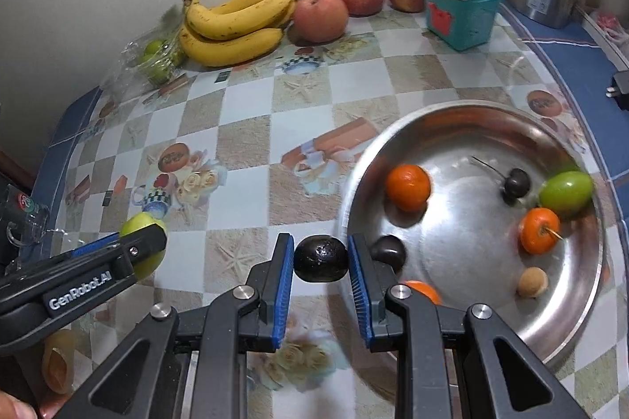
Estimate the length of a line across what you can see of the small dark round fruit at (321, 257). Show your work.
Actual span ≈ 2.2 cm
Endpoints: (321, 234), (321, 282)
Apparent span = 282 − 234 = 48 px
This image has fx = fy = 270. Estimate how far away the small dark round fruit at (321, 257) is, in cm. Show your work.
Depth = focal length × actual span ÷ apparent span = 270 × 2.2 ÷ 48 = 12.4 cm
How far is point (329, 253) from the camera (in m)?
0.12
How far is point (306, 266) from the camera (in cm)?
11.6
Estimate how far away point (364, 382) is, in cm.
15.8
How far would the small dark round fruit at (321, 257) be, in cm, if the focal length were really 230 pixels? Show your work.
Depth = focal length × actual span ÷ apparent span = 230 × 2.2 ÷ 48 = 10.5 cm
